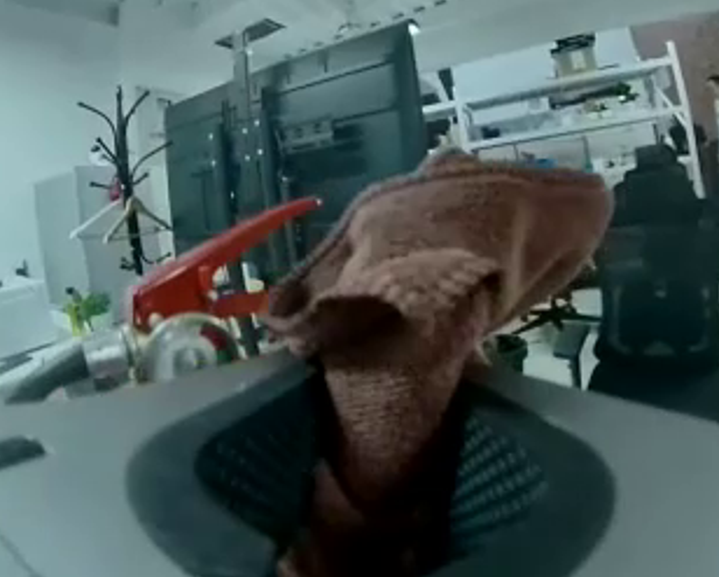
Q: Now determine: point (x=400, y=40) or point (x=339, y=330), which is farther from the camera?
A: Point (x=400, y=40) is the more distant one.
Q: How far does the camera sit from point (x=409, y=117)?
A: Depth: 0.9 meters.
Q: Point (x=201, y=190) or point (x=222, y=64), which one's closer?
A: Closer: point (x=201, y=190)
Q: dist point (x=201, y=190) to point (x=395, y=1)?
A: Estimated: 2.6 meters.
